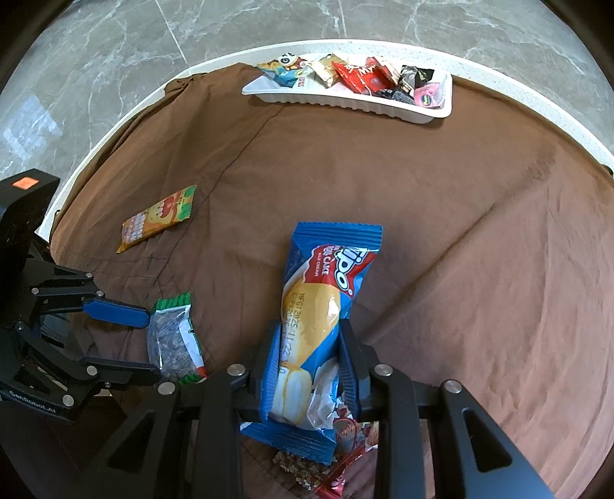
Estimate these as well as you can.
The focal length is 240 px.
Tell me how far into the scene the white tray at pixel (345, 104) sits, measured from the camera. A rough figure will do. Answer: about 237 millimeters
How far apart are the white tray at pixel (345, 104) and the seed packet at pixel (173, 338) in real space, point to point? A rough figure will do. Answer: about 298 millimeters
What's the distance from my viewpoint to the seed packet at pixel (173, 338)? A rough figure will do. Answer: about 138 millimeters
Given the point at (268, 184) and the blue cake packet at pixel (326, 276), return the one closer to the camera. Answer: the blue cake packet at pixel (326, 276)
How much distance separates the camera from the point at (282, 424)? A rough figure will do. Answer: about 82 millimeters
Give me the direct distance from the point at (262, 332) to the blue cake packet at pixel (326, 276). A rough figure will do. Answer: about 67 millimeters
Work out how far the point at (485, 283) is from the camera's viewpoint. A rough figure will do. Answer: about 129 millimeters
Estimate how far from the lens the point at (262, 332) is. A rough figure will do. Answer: about 142 millimeters
